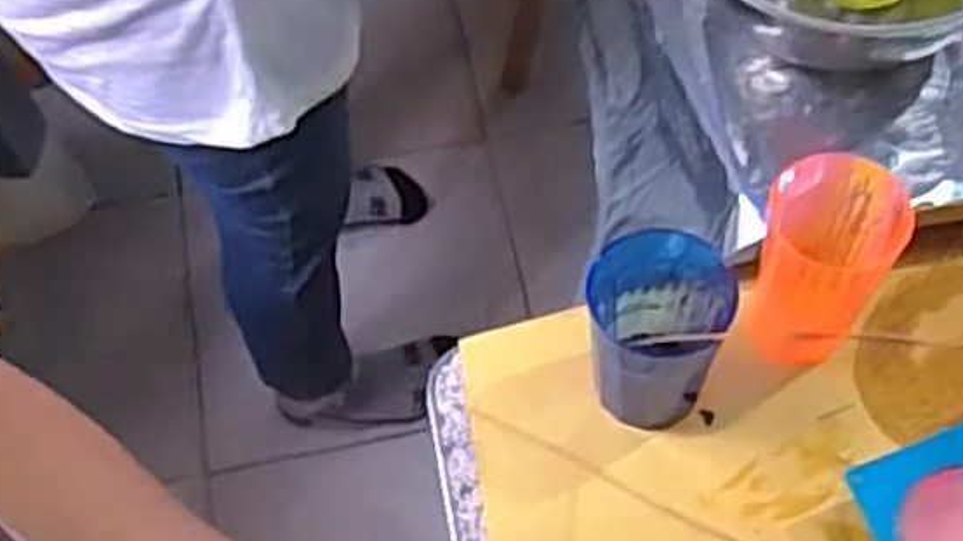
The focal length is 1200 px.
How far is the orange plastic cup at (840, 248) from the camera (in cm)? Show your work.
Edges: (821, 153), (821, 363)
Actual size ≈ 11.1 cm
Size in the image = 363 - 153 = 210 px
Distance from the camera = focal length × actual size / size in the image = 1200 × 11.1 / 210 = 63.4 cm
